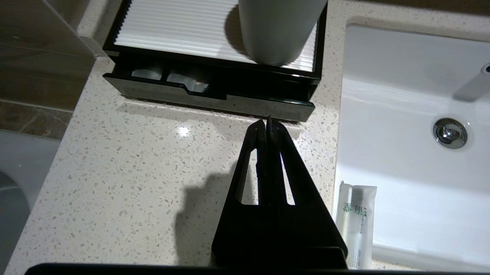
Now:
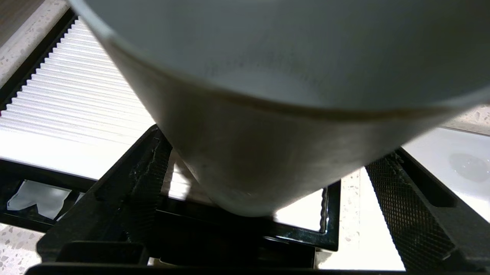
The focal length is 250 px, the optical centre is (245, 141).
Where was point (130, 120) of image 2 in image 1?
[199, 22]
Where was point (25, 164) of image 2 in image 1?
[146, 49]
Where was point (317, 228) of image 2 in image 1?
[310, 70]
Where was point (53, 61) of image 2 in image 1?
out of view
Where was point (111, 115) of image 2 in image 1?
[187, 20]
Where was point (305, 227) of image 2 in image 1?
[304, 70]
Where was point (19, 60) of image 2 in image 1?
out of view
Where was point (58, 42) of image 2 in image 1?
out of view
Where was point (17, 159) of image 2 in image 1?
[141, 47]
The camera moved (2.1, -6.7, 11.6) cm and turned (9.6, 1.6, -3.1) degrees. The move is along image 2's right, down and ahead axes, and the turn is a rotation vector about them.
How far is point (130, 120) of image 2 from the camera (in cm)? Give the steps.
In image 1: (199, 22)
Lens distortion: small
Without the rotation = (199, 22) rotated by (-9.6, -1.6, 3.1) degrees = (200, 67)
Disparity in x = 200 − 130 = 70 px
Pixels from centre = 200 − 245 = -45 px
Depth = (focal length × move right − pixels from centre × move ahead) / disparity = (250 × 2.1 − (-45) × 11.6) / 70 = (525 − (-522)) / 70 = 1047 / 70 = 15.0 cm
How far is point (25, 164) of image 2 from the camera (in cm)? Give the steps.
In image 1: (146, 49)
Lens distortion: small
Without the rotation = (146, 49) rotated by (-9.6, -1.6, 3.1) degrees = (147, 88)
Disparity in x = 147 − 25 = 122 px
Pixels from centre = 147 − 245 = -98 px
Depth = (focal length × move right − pixels from centre × move ahead) / disparity = (250 × 2.1 − (-98) × 11.6) / 122 = (525 − (-1136.8)) / 122 = 1661.8 / 122 = 13.6 cm
